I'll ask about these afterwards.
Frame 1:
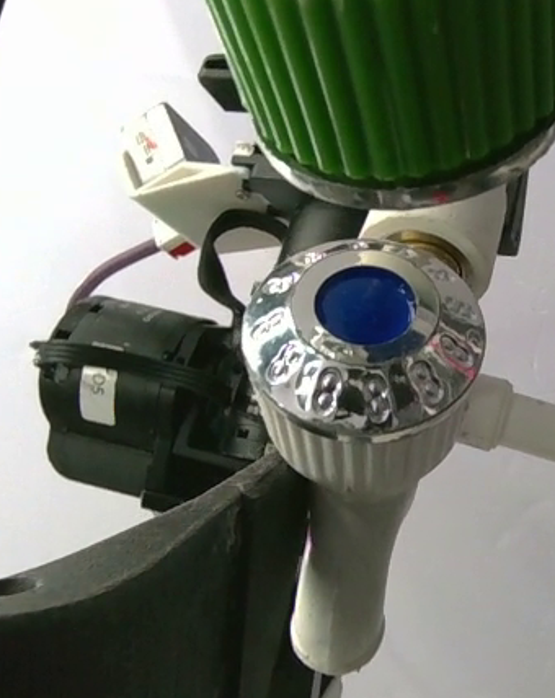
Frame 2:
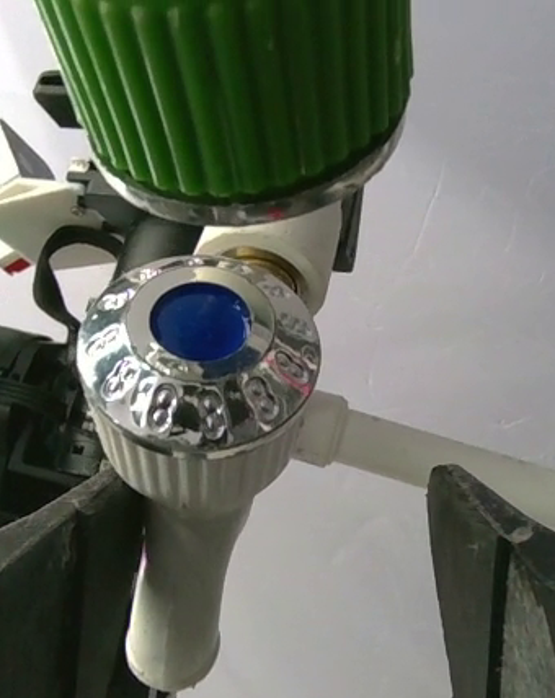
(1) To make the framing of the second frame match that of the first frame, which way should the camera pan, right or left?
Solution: left
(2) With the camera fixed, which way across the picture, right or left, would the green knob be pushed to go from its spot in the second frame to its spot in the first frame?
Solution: right
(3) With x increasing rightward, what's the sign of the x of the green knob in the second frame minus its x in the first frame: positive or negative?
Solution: negative
